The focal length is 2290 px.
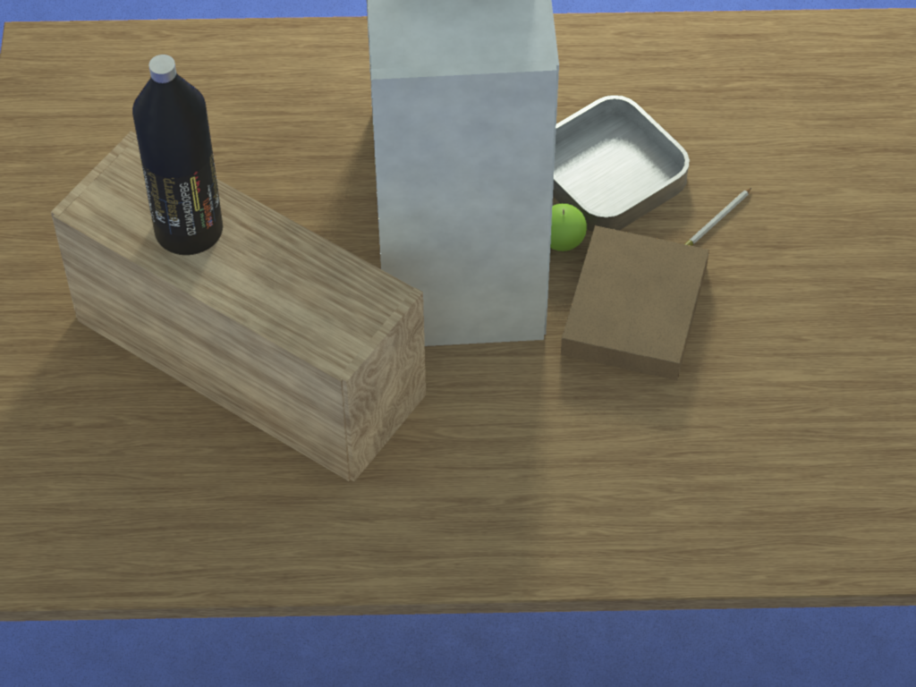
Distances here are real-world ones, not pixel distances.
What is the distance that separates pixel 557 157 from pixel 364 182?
0.916ft

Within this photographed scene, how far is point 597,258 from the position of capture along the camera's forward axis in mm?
3131

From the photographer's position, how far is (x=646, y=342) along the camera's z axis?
305.1 cm

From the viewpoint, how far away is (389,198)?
111.47 inches

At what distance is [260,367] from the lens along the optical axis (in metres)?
2.890

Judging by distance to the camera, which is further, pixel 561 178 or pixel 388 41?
pixel 561 178

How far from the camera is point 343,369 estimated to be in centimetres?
279.6

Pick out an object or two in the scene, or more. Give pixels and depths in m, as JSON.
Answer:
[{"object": "tray", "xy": [615, 163], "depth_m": 3.276}]

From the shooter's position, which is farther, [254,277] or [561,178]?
[561,178]

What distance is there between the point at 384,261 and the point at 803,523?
0.635 metres

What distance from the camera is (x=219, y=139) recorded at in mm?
3308

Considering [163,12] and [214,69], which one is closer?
[214,69]

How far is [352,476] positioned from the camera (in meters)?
2.967

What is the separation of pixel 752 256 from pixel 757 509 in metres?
0.409

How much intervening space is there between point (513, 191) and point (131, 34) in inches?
33.71

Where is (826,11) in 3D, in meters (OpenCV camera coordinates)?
(0.556, -0.500, 3.448)

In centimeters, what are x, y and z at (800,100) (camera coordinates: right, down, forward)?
(50.0, -35.5, 334.6)

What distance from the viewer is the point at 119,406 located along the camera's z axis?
3044mm
